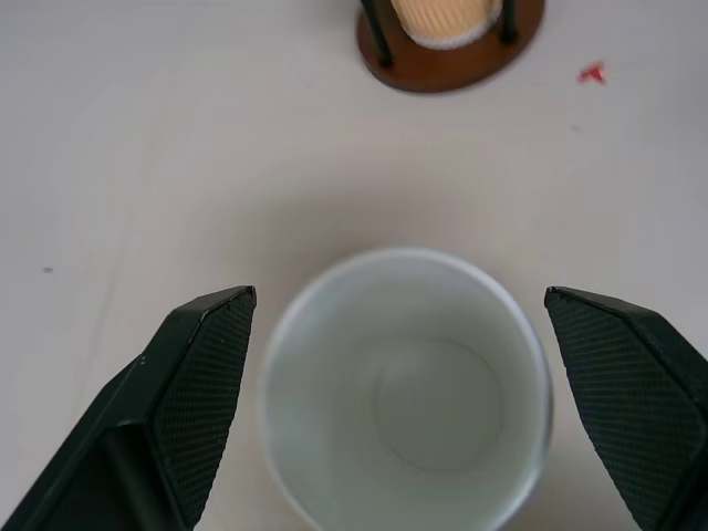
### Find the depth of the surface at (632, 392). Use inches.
2.8 inches

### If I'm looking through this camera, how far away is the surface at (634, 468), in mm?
71 millimeters

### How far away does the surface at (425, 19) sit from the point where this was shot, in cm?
21.3 centimeters

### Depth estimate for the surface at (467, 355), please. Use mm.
173 millimeters

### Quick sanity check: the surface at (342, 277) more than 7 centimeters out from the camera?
Yep

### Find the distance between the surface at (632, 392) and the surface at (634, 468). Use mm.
13 millimeters

